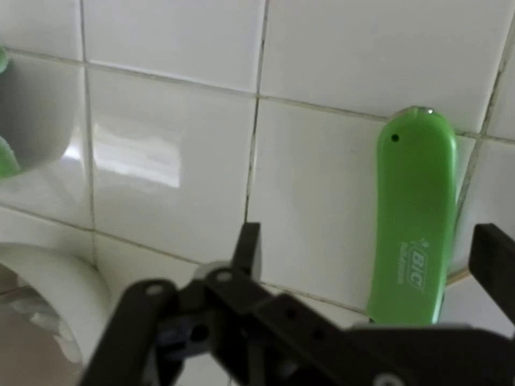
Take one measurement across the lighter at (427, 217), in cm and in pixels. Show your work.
Physical size ≈ 3.7 cm
Endpoints: (375, 214), (456, 219)
Apparent size = √((456 - 375)² + (219 - 214)²) = 81 px
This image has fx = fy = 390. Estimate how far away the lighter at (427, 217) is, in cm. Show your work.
Depth = focal length · physical size / apparent size = 390 · 3.7 / 81 = 17.8 cm
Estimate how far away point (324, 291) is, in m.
0.24
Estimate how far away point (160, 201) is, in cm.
25.3
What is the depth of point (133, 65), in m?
0.23
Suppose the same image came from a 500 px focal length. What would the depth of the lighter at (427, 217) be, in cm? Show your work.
Depth = focal length · physical size / apparent size = 500 · 3.7 / 81 = 22.8 cm
